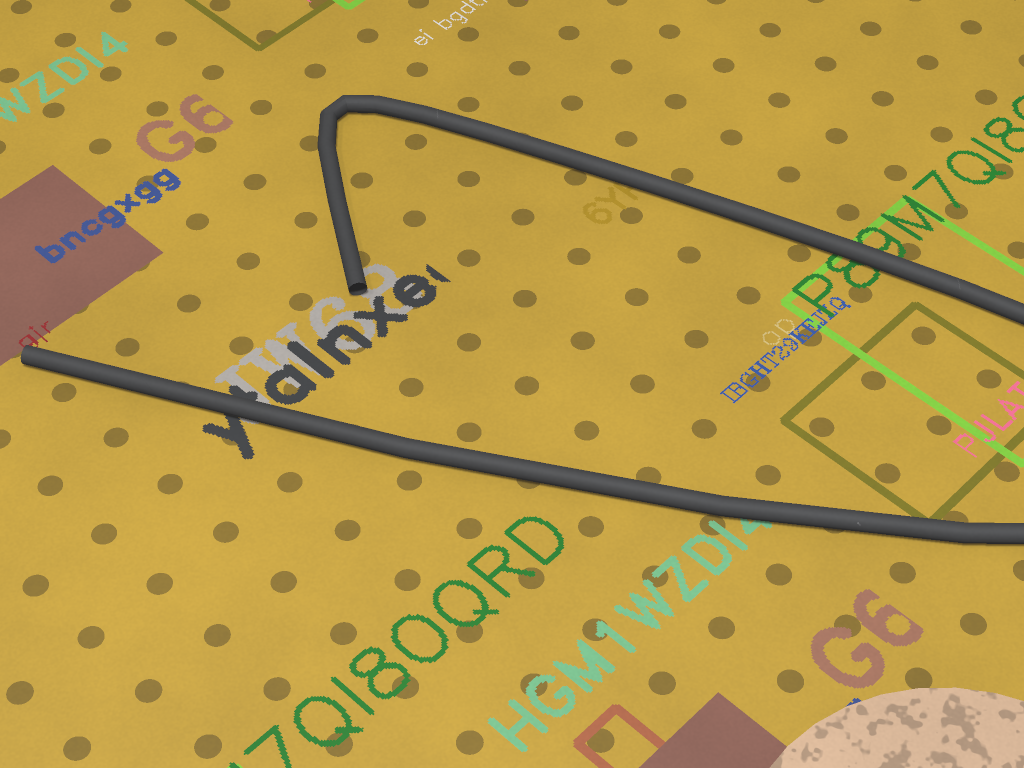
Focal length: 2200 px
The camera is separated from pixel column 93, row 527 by 46 cm.
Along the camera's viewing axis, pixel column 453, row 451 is 47 cm out.
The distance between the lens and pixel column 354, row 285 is 51 cm.
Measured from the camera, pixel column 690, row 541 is 46 cm away.
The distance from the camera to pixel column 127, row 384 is 48 cm.
